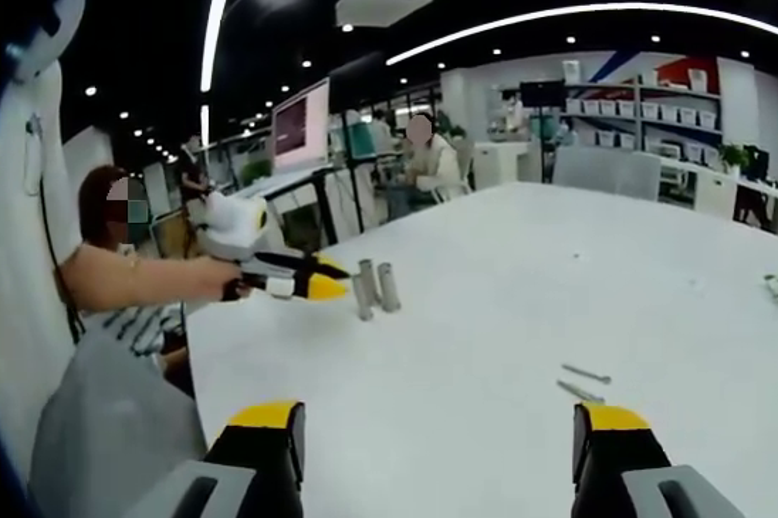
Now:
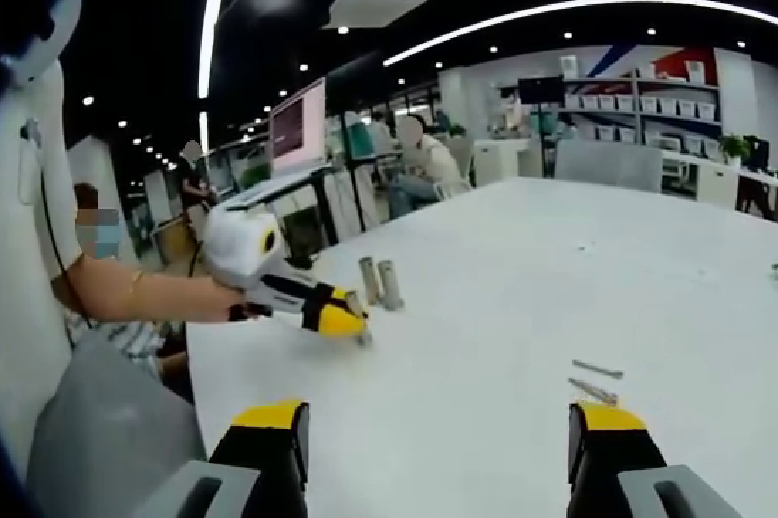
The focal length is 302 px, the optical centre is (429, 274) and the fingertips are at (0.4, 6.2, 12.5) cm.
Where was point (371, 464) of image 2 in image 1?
[365, 462]
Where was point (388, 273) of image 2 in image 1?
[387, 275]
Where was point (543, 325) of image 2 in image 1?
[535, 330]
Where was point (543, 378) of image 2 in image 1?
[534, 382]
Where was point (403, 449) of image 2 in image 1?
[397, 447]
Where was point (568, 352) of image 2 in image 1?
[559, 356]
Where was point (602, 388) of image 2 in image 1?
[591, 392]
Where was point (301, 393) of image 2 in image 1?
[297, 393]
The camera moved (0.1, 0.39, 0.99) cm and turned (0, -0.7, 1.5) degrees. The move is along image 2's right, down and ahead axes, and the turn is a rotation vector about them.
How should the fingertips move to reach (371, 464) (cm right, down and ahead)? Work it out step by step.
In image 1: (365, 462)
Lens distortion: too large to triangulate
Estimated depth ≈ 19.4 cm
Right of the camera ≈ -4.4 cm
Down from the camera ≈ 14.5 cm
From the fingertips = (right, down, depth) - fingertips = (-4.4, 14.5, 19.4) - (0.4, 6.2, 12.5) = (-4.8, 8.3, 6.9) cm
Would the fingertips close on that exact spot? no
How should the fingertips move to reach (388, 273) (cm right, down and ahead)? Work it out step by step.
In image 1: (387, 275)
Lens distortion: small
Without the rotation = (387, 275) rotated by (0, 0.7, -1.5) degrees = (391, 276)
Parallax in x = 391 - 388 = 3 px, too small to triangulate
Estimated depth ≈ 37.0 cm
Right of the camera = (x - centre x) * depth / focal length = (388 - 429) * 37.0 / 302 = -5.0 cm
Down from the camera = (y - centre y) * depth / focal length = (273 - 274) * 37.0 / 302 = -0.1 cm
From the fingertips = (right, down, depth) - fingertips = (-5.0, -0.1, 37.0) - (0.4, 6.2, 12.5) = (-5.4, -6.3, 24.5) cm
Would the fingertips close on that exact spot? no
